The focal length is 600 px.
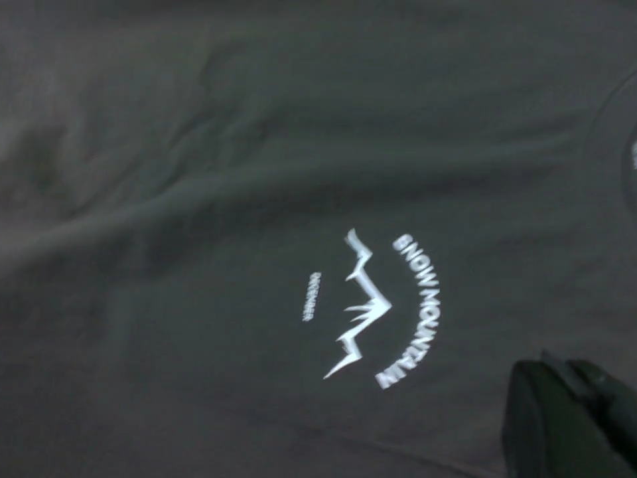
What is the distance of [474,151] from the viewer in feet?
0.927

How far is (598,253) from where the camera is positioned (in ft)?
0.854

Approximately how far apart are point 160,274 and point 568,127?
20.5 cm

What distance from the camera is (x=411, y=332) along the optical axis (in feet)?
0.867

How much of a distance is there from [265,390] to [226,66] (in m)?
0.170

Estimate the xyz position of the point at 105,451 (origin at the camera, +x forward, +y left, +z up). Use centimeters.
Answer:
(26.7, 9.4, -9.4)

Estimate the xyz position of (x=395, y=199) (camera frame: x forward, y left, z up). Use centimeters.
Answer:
(28.3, -3.6, 1.9)

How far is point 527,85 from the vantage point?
0.963ft

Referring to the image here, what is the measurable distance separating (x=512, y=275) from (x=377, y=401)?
0.268 ft

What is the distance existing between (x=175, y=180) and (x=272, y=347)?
0.102 metres

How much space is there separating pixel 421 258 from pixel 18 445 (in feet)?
0.657

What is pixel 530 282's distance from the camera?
0.864 ft

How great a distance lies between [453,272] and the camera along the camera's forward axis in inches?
10.60

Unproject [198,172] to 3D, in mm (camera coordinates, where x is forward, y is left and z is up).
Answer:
(309, 61, 34)

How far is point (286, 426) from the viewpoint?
10.22 inches

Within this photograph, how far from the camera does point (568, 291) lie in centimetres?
25.9

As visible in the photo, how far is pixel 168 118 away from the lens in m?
0.321

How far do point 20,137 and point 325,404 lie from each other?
0.216 metres
